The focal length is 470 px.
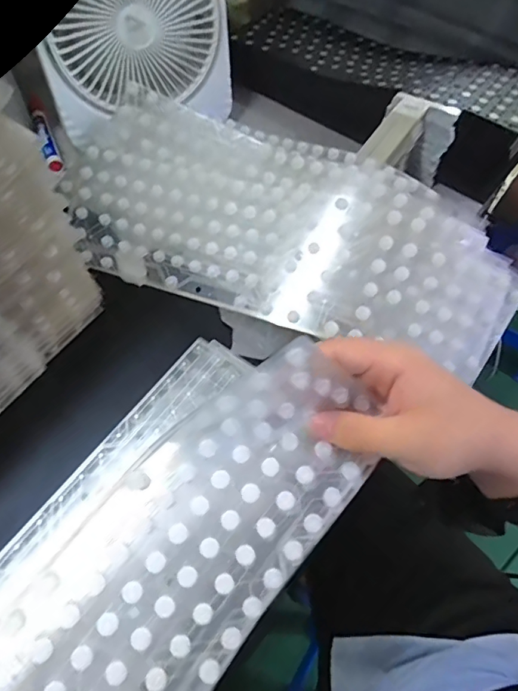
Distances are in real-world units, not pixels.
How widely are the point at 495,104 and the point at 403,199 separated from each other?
0.219 meters

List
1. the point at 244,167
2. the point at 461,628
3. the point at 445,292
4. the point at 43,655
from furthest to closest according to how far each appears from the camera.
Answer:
1. the point at 461,628
2. the point at 244,167
3. the point at 445,292
4. the point at 43,655

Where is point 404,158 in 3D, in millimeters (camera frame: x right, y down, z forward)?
(159, -203, 516)

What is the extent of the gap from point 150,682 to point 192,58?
0.553 metres

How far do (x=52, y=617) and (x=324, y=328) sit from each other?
0.839ft

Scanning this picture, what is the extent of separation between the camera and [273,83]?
0.600 meters

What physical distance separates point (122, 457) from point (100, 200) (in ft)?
0.814

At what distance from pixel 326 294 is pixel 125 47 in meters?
0.334

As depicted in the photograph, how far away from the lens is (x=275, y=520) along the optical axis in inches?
10.96

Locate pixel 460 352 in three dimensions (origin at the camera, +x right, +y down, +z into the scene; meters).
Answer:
(0.160, 0.006, 0.378)

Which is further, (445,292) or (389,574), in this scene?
(389,574)

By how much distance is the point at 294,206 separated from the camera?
390mm

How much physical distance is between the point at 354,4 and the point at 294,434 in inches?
25.21

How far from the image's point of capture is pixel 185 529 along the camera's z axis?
0.273 m

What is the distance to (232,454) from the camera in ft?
0.932

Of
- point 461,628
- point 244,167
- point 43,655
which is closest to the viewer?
point 43,655

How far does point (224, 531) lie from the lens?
0.903ft

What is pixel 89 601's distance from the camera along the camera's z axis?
0.259 metres

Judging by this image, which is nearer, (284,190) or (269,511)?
(269,511)

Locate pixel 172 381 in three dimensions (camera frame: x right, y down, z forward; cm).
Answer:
(-7.0, 2.9, 38.3)

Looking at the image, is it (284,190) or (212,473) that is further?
(284,190)

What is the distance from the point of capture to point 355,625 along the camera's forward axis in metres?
0.559

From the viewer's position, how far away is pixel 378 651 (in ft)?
1.486
